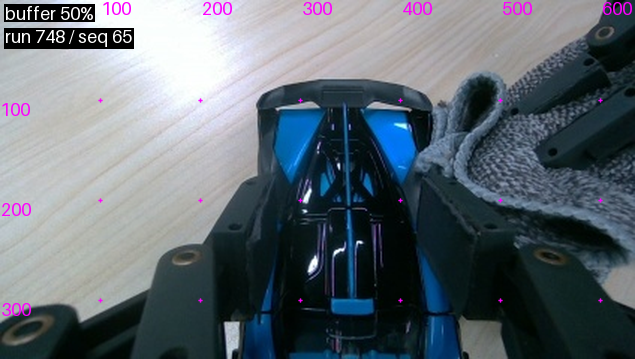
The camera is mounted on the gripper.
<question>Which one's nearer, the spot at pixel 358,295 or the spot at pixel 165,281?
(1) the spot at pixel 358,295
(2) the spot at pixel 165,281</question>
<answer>2</answer>
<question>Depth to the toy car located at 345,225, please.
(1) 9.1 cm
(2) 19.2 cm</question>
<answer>1</answer>
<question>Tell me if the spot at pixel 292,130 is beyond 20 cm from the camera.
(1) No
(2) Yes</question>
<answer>1</answer>
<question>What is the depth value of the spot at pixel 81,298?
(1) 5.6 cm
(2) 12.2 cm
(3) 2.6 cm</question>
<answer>2</answer>
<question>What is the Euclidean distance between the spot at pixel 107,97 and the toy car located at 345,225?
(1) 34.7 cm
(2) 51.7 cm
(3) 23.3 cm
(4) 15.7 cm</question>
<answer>4</answer>
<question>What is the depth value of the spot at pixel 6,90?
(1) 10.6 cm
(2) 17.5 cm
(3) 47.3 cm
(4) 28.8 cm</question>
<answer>2</answer>
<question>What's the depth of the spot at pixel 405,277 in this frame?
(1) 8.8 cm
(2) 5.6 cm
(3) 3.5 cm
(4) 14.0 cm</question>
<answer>1</answer>
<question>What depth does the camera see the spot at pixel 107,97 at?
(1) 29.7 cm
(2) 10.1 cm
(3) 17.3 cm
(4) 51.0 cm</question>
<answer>3</answer>
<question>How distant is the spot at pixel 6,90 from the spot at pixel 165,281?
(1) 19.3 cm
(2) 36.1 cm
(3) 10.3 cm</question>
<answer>1</answer>
